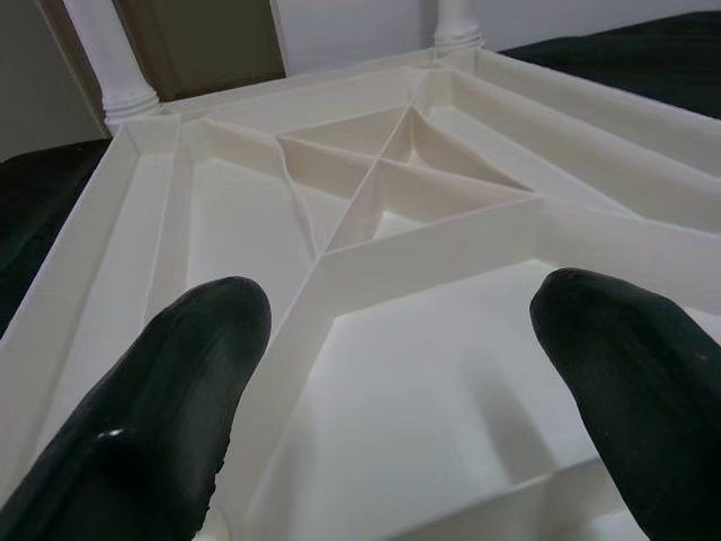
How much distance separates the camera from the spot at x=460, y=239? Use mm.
Looks like 195mm.
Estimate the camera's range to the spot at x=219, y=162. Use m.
Roughly 0.349m from the viewpoint.
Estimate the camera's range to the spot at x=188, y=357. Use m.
Estimated at 0.068m.
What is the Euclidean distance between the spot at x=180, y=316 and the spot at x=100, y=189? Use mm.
Close to 244mm.
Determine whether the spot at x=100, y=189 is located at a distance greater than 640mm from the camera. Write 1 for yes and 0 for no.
0
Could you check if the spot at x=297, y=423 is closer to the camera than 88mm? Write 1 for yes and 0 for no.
0
